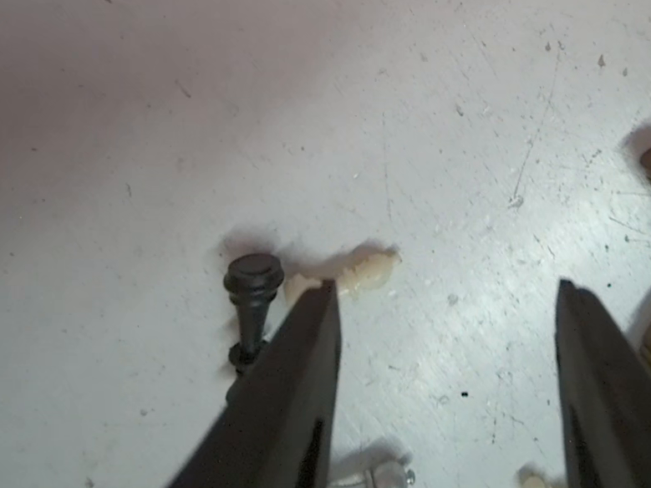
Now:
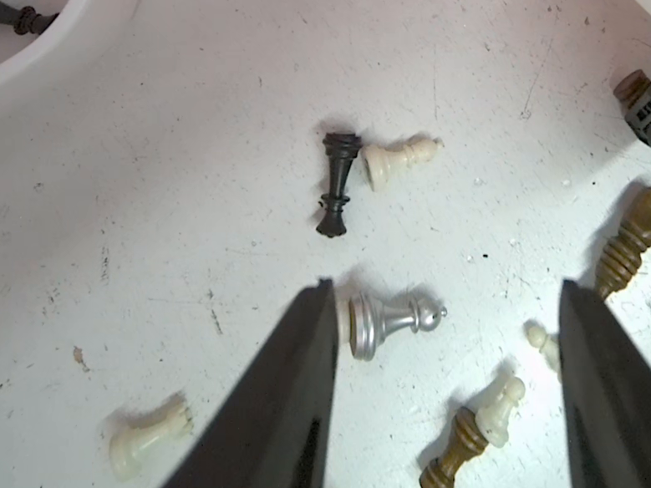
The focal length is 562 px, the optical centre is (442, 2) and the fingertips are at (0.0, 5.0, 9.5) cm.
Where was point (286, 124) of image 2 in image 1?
[173, 247]
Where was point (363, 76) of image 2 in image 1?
[281, 168]
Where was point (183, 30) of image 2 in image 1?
[1, 123]
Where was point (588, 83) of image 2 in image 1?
[603, 150]
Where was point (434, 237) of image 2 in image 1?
[395, 378]
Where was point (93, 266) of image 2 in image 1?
out of view
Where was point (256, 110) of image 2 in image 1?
[127, 232]
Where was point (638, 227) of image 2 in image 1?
out of view
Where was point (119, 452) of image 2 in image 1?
out of view
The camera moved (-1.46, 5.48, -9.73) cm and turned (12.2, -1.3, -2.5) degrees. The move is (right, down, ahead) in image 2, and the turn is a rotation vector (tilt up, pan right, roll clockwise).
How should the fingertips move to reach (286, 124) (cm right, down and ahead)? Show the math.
Match in image 1: (173, 247)
Lens distortion: small
Without the rotation = (173, 247) rotated by (-12.2, 1.3, 2.5) degrees = (142, 389)
Disparity in y = 389 − 124 = 265 px
Pixels from centre = 389 − 2 = 387 px
Depth = (focal length × move down − pixels from centre × move ahead) / disparity = (562 × 5.48 − 387 × (-9.73)) / 265 = (3079.76 − (-3765.51)) / 265 = 6845.27 / 265 = 25.8 cm
Right of the camera ≈ -7.2 cm
Down from the camera ≈ 5.3 cm
From the fingertips = (right, down, depth) − fingertips = (-7.2, 5.3, 25.8) − (0.0, 5.0, 9.5) = (-7.2, 0.3, 16.3) cm
Between the fingers? no
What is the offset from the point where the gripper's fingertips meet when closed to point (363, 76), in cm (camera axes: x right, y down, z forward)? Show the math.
Match in image 1: (281, 168)
Lens distortion: small
Without the rotation = (281, 168) rotated by (-12.2, 1.3, 2.5) degrees = (270, 300)
Disparity in y = 300 − 76 = 224 px
Pixels from centre = 300 − 2 = 298 px
Depth = (focal length × move down − pixels from centre × move ahead) / disparity = (562 × 5.48 − 298 × (-9.73)) / 224 = (3079.76 − (-2899.54)) / 224 = 5979.3 / 224 = 26.7 cm
Right of the camera ≈ -3.7 cm
Down from the camera ≈ 3.3 cm
From the fingertips = (right, down, depth) − fingertips = (-3.7, 3.3, 26.7) − (0.0, 5.0, 9.5) = (-3.7, -1.7, 17.2) cm
Between the fingers? no
